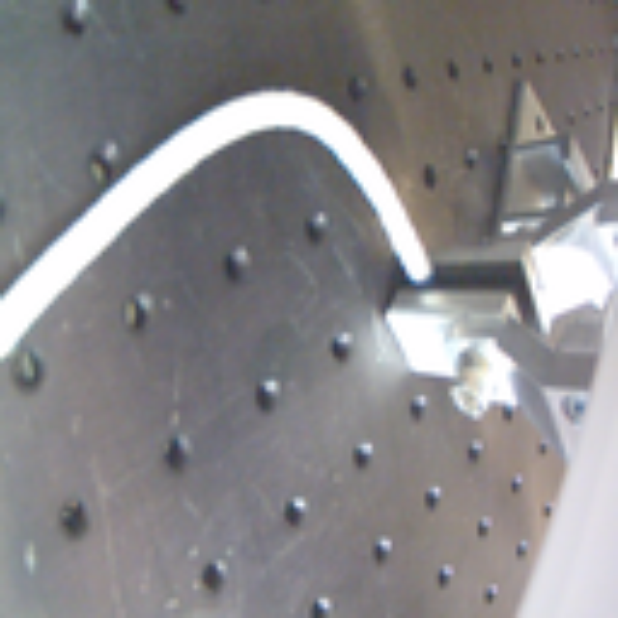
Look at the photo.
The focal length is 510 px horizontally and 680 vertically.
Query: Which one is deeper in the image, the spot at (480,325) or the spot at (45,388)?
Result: spot at (480,325)
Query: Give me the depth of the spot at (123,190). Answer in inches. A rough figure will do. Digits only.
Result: 4
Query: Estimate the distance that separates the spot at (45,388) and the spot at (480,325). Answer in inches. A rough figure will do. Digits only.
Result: 4
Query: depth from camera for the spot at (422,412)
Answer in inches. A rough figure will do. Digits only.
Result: 6
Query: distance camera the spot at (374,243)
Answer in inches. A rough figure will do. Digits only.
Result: 6
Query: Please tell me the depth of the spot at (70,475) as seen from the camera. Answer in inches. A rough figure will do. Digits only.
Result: 4
